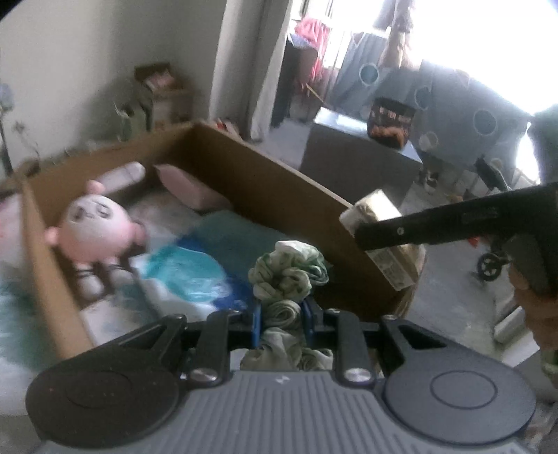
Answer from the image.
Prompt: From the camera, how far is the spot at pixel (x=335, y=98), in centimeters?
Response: Roughly 214.1 centimeters from the viewpoint.

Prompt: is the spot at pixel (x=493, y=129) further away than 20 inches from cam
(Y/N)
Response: Y.

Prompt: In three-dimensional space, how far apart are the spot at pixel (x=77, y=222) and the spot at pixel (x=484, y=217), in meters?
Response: It comes to 0.354 meters.

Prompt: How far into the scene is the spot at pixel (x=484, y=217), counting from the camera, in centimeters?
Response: Around 11.3 centimeters.

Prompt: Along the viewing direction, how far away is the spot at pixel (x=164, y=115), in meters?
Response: Maybe 1.392 meters.

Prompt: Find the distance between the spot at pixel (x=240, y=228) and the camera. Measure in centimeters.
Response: That's 31.0 centimeters.

